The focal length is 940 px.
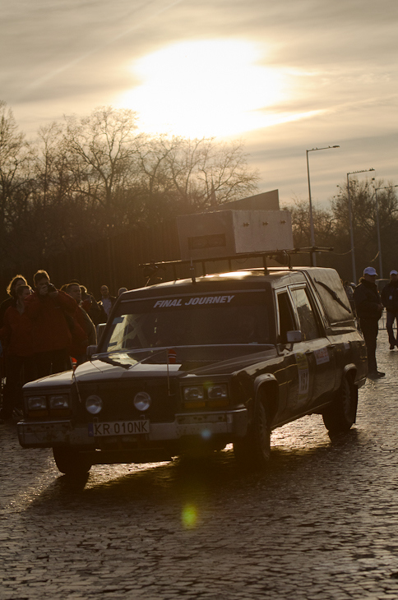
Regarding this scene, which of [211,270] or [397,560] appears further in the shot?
[211,270]

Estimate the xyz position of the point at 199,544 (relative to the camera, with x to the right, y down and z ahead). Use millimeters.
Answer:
(2, 1455, 5613)

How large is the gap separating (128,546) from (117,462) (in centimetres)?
195

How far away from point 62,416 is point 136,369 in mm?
706

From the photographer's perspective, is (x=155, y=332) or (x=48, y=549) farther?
(x=155, y=332)

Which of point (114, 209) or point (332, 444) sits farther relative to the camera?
point (114, 209)

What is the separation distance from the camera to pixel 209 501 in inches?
273

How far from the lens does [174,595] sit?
15.0ft

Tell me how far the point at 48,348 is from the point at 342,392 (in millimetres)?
4349

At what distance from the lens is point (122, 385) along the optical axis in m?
7.55

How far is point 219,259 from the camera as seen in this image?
10289 mm

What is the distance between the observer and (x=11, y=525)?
654 centimetres

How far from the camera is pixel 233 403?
7391 millimetres

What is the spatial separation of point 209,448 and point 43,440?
1376 millimetres

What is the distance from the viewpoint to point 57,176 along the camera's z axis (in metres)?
56.0

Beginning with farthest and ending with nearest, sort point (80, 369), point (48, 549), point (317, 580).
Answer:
point (80, 369) → point (48, 549) → point (317, 580)

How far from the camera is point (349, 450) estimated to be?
29.5 ft

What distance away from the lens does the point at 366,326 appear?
17.2 metres

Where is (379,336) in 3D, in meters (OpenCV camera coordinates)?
(6.11, 1.24, 31.97)

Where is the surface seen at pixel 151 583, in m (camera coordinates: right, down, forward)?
(-0.24, 1.44, 4.80)

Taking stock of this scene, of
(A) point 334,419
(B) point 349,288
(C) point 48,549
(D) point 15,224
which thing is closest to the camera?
(C) point 48,549

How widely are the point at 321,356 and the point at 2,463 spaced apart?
3.40 meters

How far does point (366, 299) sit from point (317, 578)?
13.0 meters
